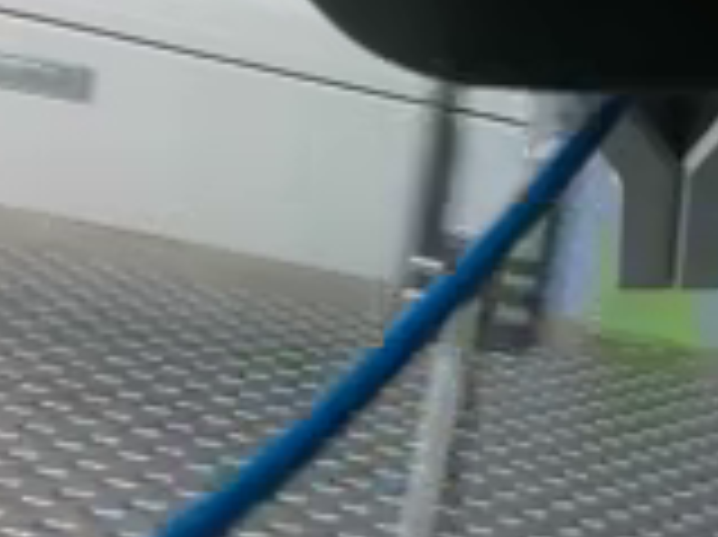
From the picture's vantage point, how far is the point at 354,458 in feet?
1.571

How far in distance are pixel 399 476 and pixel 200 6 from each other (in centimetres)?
87.7

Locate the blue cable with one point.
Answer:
(286, 449)

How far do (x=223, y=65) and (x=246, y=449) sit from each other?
69.8cm

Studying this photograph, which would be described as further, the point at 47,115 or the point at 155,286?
the point at 47,115

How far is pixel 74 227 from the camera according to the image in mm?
676

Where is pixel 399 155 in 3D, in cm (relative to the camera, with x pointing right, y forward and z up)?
(3.3, 114.0, 9.3)

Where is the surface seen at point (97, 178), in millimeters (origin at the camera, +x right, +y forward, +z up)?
(-207, 1142, 73)

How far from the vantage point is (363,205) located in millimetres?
1144

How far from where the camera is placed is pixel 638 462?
0.523m

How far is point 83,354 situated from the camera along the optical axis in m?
0.527

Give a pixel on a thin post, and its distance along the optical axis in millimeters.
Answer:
(435, 205), 271 millimeters

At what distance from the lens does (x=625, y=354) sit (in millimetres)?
659

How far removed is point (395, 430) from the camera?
51.0 centimetres

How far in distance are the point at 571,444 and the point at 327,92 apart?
645 millimetres

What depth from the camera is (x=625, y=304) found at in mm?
712

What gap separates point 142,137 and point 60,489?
0.741m

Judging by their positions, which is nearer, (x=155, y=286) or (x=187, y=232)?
(x=155, y=286)

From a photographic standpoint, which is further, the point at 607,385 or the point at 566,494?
the point at 607,385
